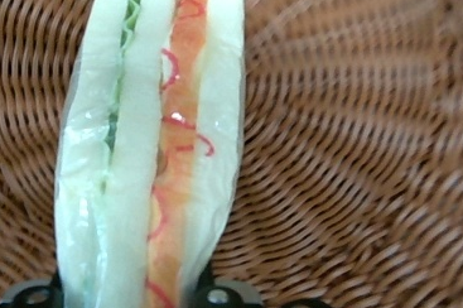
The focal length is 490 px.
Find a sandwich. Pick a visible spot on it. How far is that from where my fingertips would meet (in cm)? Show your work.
Where the fingertips would meet: pixel (142, 258), depth ~ 16.3 cm
Sandwich: pixel (150, 171), depth ~ 13.1 cm
Forward = object depth - fingertip depth = 13.1 - 16.3 = -3.2 cm
Right of the fingertips ~ 0.5 cm
Down from the fingertips ~ -3.4 cm
Straight-line distance = sqrt(forward**2 + right**2 + down**2) = sqrt((-3.2)**2 + 0.5**2 + (-3.4)**2) = 4.7 cm
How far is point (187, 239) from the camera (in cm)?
12.5
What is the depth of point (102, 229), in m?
0.124
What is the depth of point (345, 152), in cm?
22.5
